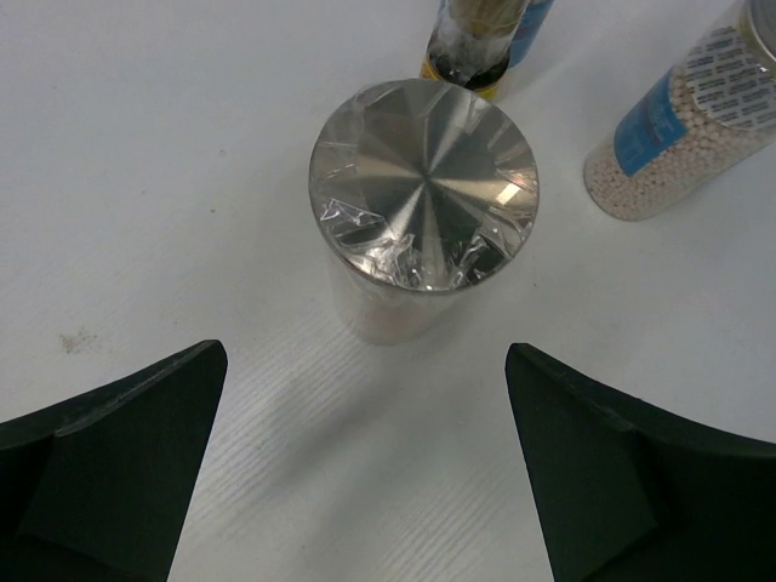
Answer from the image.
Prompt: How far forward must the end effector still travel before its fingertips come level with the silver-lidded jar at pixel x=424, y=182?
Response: 3.0cm in the pointing direction.

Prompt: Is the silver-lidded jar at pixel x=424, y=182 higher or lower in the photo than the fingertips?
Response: The silver-lidded jar at pixel x=424, y=182 is higher in the photo.

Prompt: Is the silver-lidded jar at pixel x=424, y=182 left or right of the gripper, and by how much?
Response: Maybe 1.7cm to the right.

